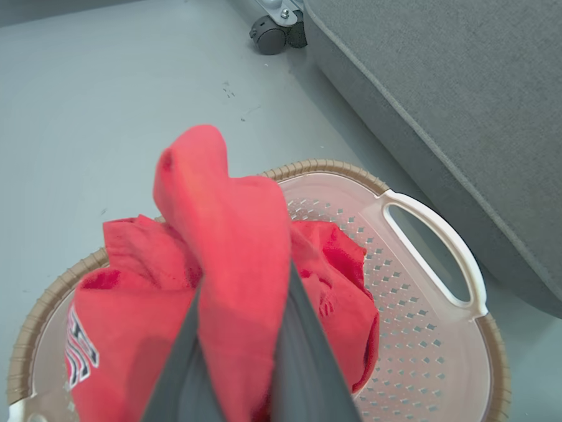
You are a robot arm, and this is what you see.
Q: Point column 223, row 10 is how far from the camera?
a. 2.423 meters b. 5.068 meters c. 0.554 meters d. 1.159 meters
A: c. 0.554 meters
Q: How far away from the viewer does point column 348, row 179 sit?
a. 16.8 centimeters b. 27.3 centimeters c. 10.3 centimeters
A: b. 27.3 centimeters
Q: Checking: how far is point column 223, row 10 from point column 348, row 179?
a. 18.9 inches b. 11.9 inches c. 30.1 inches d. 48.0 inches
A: a. 18.9 inches
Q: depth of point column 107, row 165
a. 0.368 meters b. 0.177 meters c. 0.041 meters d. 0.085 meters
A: a. 0.368 meters
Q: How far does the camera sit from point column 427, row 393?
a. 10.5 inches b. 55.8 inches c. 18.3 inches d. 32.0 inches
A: a. 10.5 inches
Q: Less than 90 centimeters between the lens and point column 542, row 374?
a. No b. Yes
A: b. Yes
